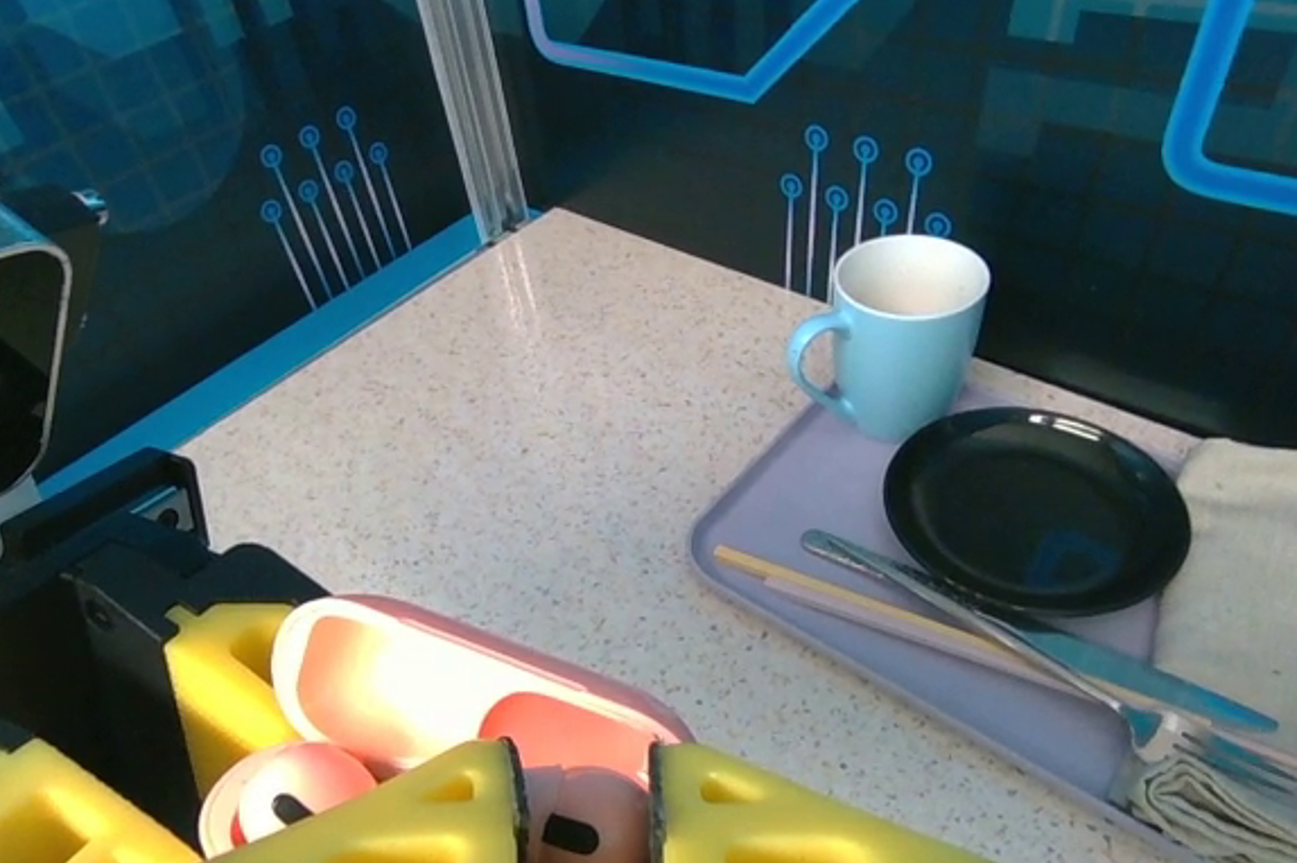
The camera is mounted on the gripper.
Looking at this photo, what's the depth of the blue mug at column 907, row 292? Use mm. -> About 523 millimeters.
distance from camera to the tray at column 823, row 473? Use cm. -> It's roughly 53.6 centimeters from the lens.
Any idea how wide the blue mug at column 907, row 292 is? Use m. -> Close to 0.093 meters.
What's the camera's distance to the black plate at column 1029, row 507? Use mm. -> About 482 millimeters.
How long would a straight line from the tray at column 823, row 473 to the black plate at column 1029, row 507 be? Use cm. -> approx 11.4 centimeters
